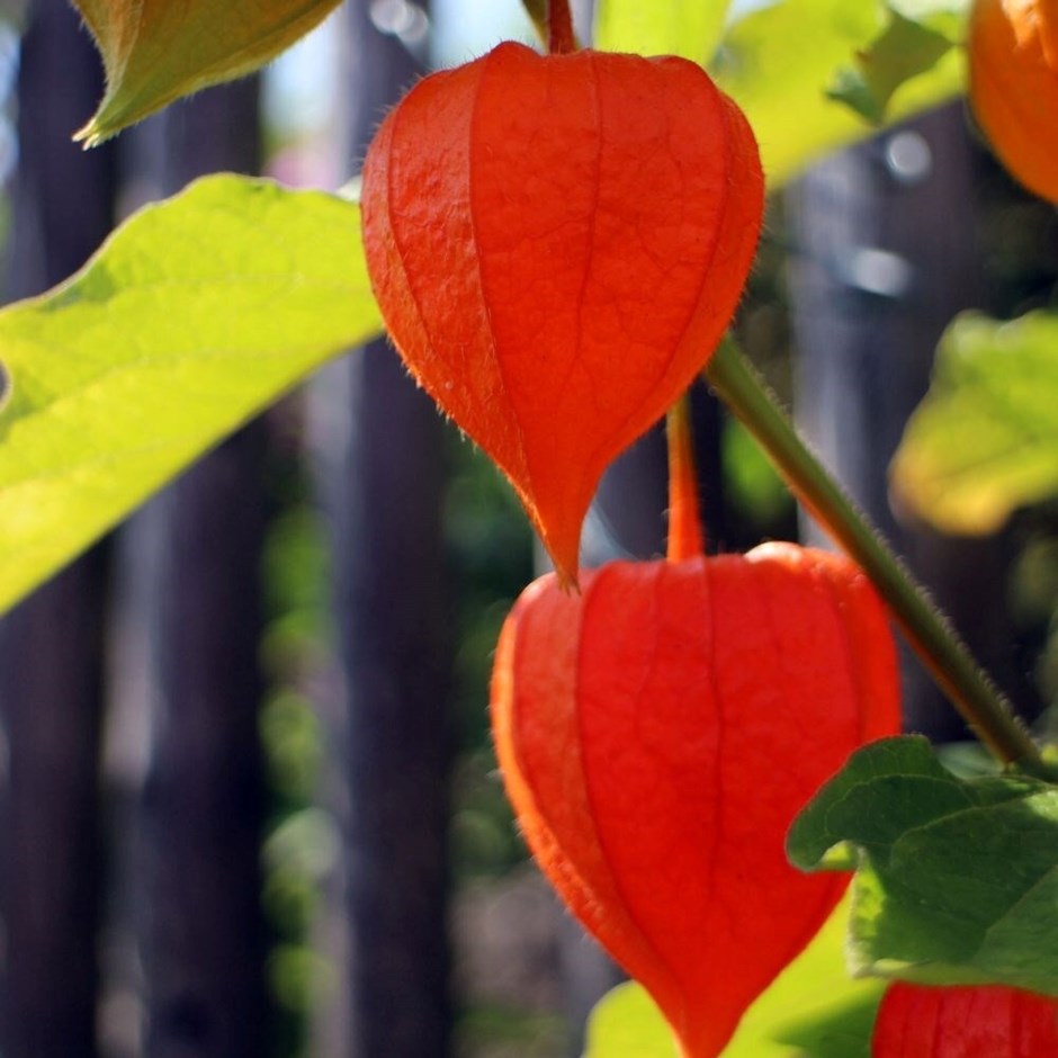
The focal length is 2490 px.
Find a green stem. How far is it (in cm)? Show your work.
Pixel: (870, 557)
Endpoints: (715, 355), (1029, 760)
Size in the image = √((1029 - 715)² + (760 - 355)²) = 512 px
Physical size ≈ 5.9 cm
Distance = focal length · physical size / size in the image = 2490 · 5.9 / 512 = 28.7 cm
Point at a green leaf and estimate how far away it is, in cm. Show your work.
Pixel: (888, 66)
Endpoints: (844, 102), (933, 29)
Size in the image = √((933 - 844)² + (102 - 29)²) = 115 px
Physical size ≈ 1.4 cm
Distance = focal length · physical size / size in the image = 2490 · 1.4 / 115 = 30.3 cm
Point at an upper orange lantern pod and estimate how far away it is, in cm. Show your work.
Pixel: (559, 254)
Endpoints: (559, 574), (582, 52)
Size in the image = √((582 - 559)² + (574 - 52)²) = 523 px
Physical size ≈ 5.2 cm
Distance = focal length · physical size / size in the image = 2490 · 5.2 / 523 = 24.8 cm
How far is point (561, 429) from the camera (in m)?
0.25
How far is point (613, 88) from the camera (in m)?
0.24
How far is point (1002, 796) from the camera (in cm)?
26.2
